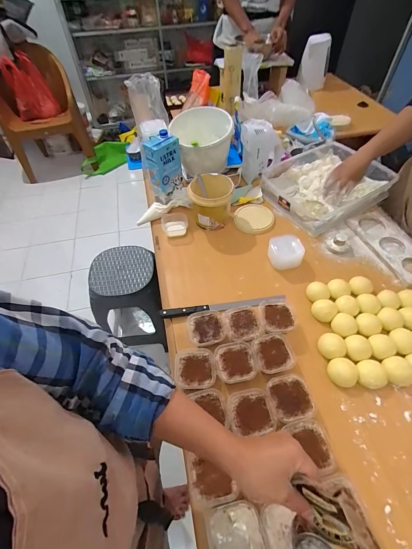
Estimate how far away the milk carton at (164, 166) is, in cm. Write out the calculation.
Endpoints: (158, 131), (166, 204)
True size ~ 23.2 cm
Apparent size = sqrt((166 - 158)**2 + (204 - 131)**2) = 73 px
Focal length ~ 270 px
Distance = focal length * true size / apparent size = 270 * 23.2 / 73 = 85.8 cm
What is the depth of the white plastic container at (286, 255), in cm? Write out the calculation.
Endpoints: (267, 252), (305, 252)
True size ~ 10.1 cm
Apparent size = 305 - 267 = 38 px
Distance = focal length * true size / apparent size = 270 * 10.1 / 38 = 71.8 cm
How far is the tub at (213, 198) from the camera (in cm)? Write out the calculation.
Endpoints: (210, 173), (210, 230)
True size ~ 17.0 cm
Apparent size = 230 - 173 = 57 px
Distance = focal length * true size / apparent size = 270 * 17.0 / 57 = 80.5 cm
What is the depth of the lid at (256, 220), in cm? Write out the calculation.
Endpoints: (233, 218), (274, 218)
True size ~ 13.0 cm
Apparent size = 274 - 233 = 41 px
Distance = focal length * true size / apparent size = 270 * 13.0 / 41 = 85.6 cm
